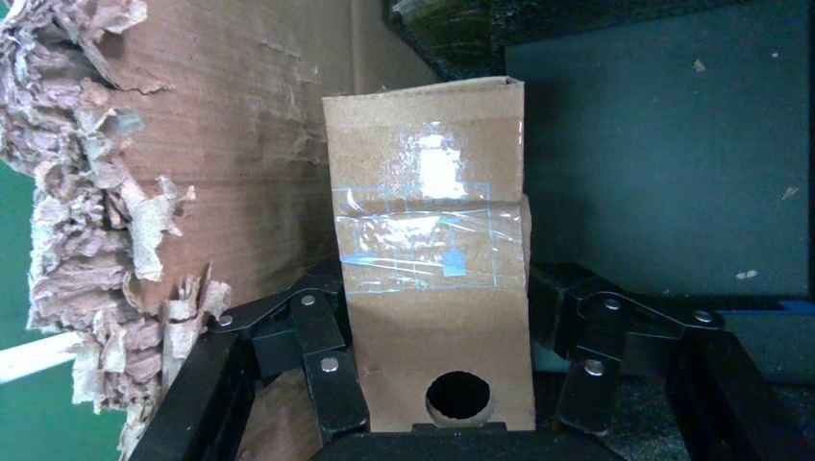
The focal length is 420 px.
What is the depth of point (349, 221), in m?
0.122
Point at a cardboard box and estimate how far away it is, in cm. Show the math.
Position in the image: (430, 250)
Opposite edges: (342, 263), (530, 252)
Span in pixels = √((530 − 342)² + (263 − 252)²) = 188 px
Real span ≈ 5.5 cm
Depth = focal length × real span ÷ span in pixels = 420 × 5.5 ÷ 188 = 12.3 cm
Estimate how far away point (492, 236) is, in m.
0.117
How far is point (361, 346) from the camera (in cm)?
12.8
